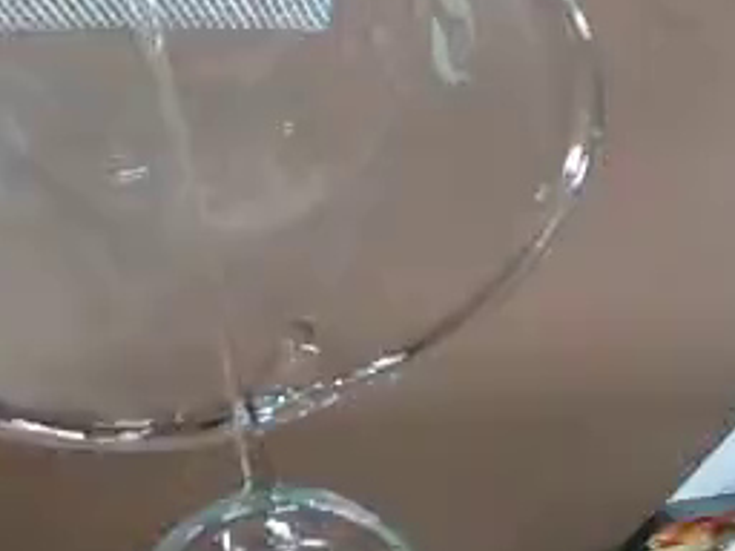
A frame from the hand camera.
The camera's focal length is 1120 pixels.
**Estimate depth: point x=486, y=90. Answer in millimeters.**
about 163 millimeters

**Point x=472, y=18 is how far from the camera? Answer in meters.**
about 0.157 meters

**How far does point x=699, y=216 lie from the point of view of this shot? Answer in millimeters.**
about 609 millimeters

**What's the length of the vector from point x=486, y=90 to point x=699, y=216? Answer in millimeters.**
about 476 millimeters

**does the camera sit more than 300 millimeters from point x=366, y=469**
yes

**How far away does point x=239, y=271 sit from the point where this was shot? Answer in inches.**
about 8.7 inches

